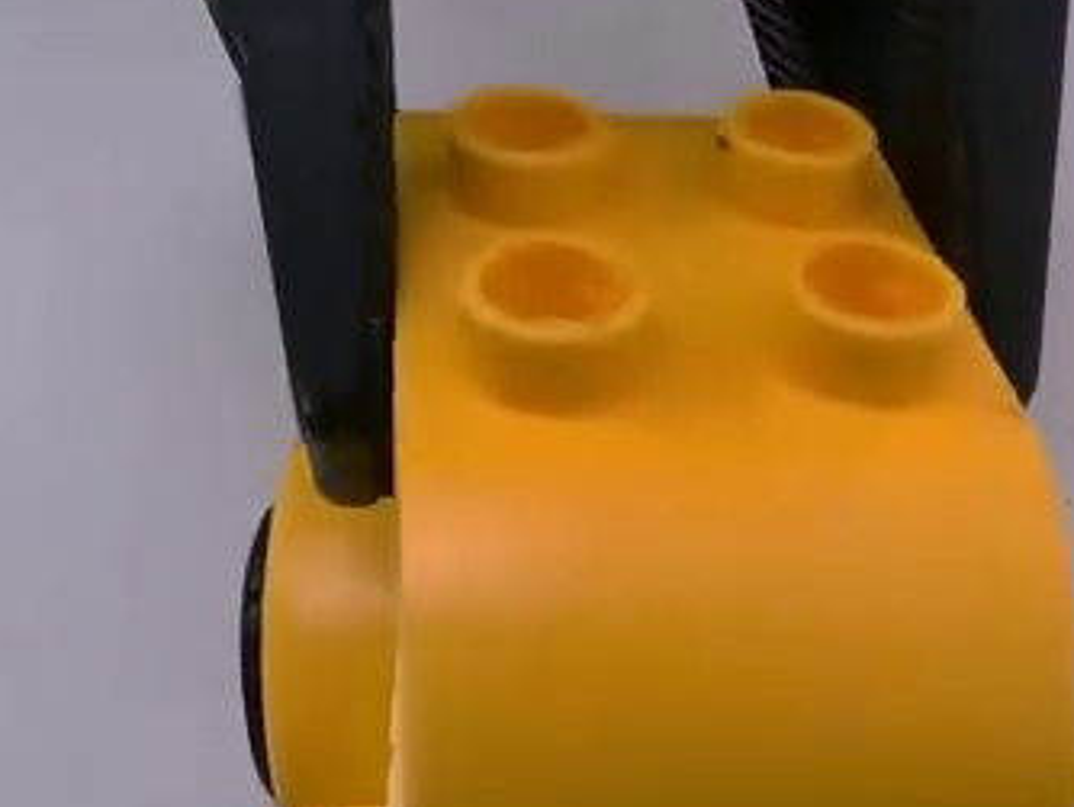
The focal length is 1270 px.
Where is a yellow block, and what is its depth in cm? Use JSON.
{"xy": [741, 644], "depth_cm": 5.5}
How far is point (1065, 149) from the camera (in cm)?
19.5
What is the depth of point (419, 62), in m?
0.211
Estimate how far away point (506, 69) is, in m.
0.209
